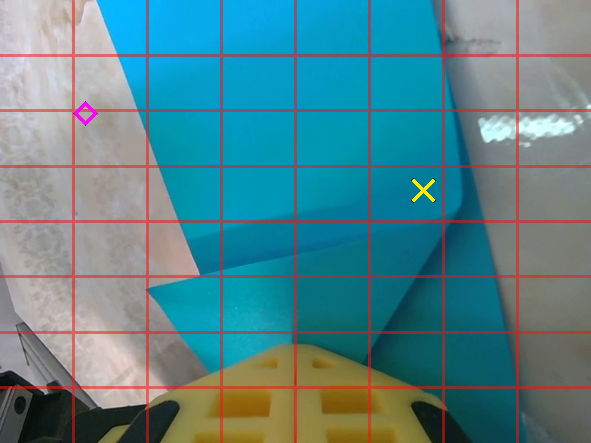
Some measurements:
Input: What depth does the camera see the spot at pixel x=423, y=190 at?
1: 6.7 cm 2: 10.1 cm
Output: 1
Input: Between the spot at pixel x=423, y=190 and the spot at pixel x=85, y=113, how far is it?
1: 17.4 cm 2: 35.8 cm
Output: 1
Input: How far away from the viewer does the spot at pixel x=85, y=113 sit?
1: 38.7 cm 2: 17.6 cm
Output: 2
